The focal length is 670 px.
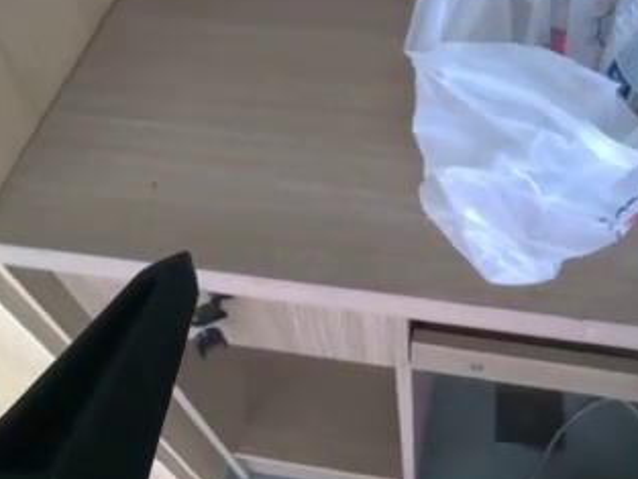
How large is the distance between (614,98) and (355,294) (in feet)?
0.70

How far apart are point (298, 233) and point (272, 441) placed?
1.911 feet

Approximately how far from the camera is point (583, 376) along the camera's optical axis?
50.5 cm

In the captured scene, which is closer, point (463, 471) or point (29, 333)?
point (29, 333)

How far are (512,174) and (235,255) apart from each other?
191 mm

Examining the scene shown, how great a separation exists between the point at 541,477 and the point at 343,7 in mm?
748

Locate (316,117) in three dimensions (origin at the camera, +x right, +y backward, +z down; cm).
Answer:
(-0.1, -54.0, -9.3)

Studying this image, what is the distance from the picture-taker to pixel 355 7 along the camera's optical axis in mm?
619

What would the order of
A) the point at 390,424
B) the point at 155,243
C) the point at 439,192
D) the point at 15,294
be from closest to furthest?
the point at 439,192, the point at 155,243, the point at 15,294, the point at 390,424

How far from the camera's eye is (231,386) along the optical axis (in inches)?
36.94

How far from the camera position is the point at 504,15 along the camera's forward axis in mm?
558

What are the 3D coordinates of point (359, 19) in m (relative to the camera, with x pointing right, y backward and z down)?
(0.036, -0.608, -0.189)

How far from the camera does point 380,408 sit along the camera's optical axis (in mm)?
985

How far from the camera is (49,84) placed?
57.5 cm

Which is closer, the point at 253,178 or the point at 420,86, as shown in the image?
the point at 420,86

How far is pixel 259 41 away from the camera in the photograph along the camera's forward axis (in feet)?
1.98

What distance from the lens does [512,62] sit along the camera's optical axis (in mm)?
418

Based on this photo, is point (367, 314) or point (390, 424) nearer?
point (367, 314)

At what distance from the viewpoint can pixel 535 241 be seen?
39.9cm

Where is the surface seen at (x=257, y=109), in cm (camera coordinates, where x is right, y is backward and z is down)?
(-4.7, -55.1, -10.0)

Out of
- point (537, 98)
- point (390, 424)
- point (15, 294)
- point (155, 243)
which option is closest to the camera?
point (537, 98)

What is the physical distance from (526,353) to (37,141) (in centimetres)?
40.9

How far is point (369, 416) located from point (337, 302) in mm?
572
